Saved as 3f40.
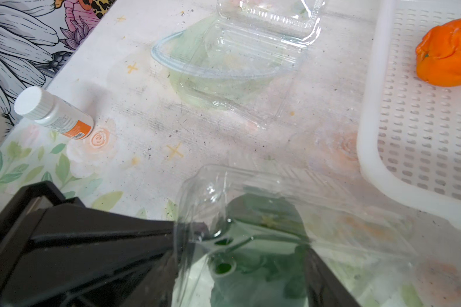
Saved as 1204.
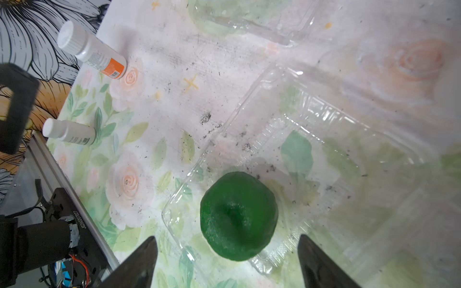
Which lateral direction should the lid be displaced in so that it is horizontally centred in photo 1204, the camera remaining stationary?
Right
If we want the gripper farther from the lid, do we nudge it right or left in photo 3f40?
Right
